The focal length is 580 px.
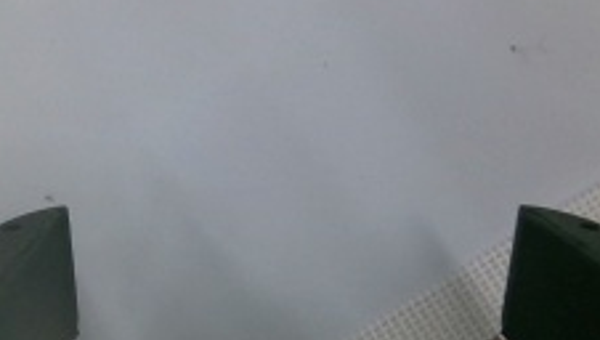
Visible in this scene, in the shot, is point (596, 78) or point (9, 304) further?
point (596, 78)

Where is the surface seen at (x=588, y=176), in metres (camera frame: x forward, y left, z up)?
(0.130, -0.061, -0.002)

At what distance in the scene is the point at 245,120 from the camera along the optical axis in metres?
0.130

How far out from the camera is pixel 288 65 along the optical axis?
5.30 inches

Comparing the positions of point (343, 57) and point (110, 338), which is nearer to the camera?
point (110, 338)

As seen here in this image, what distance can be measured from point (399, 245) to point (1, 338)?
80 millimetres

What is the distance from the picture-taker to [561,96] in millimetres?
135

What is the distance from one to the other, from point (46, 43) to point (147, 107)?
3.0 centimetres

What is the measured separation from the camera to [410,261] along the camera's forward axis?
122mm

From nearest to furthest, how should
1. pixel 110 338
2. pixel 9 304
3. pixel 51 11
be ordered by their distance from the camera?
pixel 9 304, pixel 110 338, pixel 51 11

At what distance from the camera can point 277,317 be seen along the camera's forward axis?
11.6 centimetres

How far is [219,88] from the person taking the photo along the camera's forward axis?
132 mm

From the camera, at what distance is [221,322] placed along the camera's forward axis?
0.378ft

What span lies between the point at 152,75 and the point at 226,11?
0.024m

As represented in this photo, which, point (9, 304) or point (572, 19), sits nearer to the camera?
point (9, 304)

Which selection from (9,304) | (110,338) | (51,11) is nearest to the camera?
(9,304)

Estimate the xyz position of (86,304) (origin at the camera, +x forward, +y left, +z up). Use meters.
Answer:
(0.115, 0.045, -0.028)

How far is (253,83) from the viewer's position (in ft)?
0.435

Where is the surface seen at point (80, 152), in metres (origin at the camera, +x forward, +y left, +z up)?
(0.125, 0.049, 0.004)

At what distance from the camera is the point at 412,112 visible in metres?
0.132

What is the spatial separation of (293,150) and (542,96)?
0.186 feet

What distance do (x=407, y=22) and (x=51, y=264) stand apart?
9.7 cm

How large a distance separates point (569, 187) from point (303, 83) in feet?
0.200
